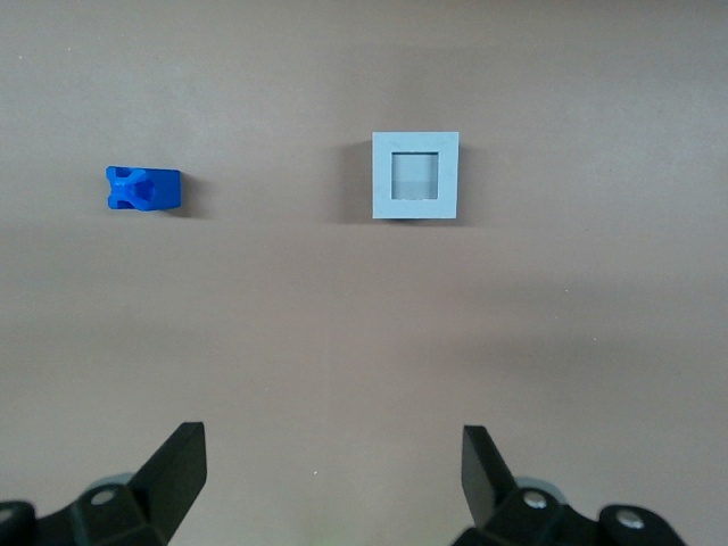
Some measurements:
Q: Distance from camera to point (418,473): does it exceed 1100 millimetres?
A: No.
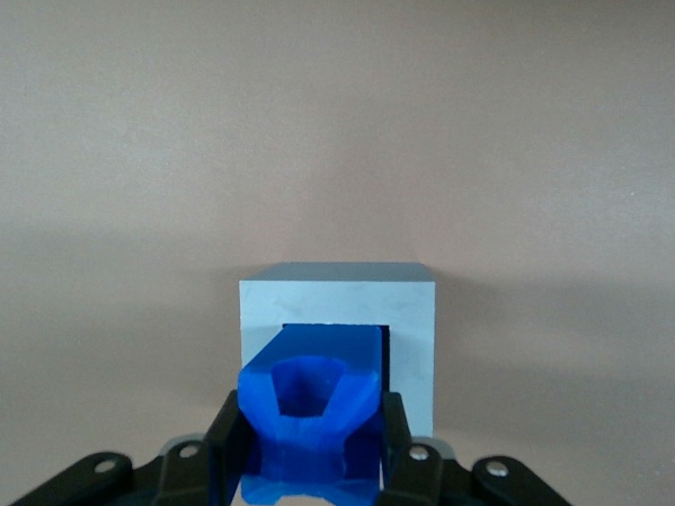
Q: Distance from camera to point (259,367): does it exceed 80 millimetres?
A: Yes.
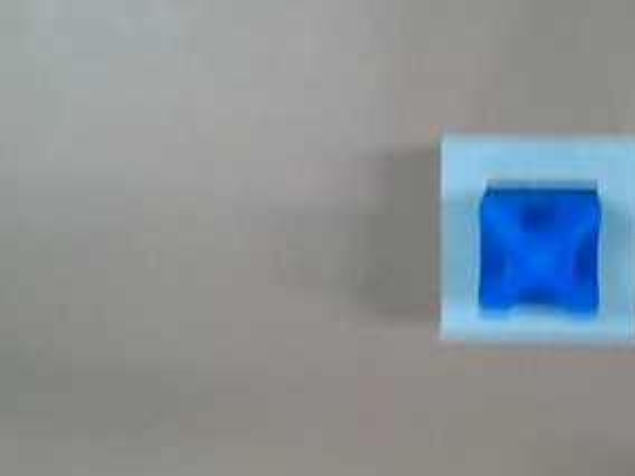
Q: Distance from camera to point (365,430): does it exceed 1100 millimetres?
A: No.
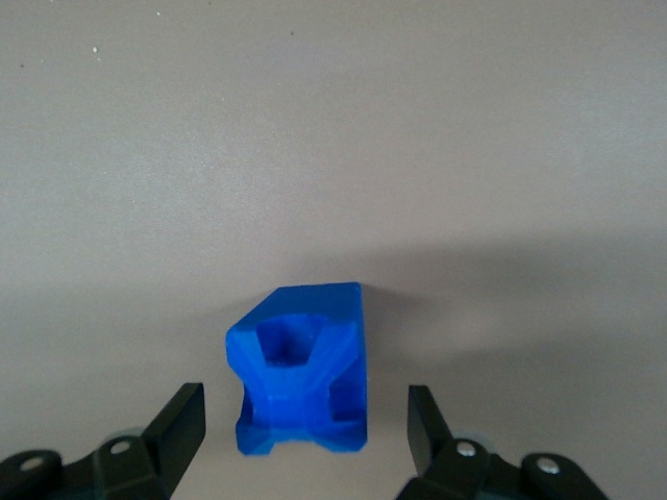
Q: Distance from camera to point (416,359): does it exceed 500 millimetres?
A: No.
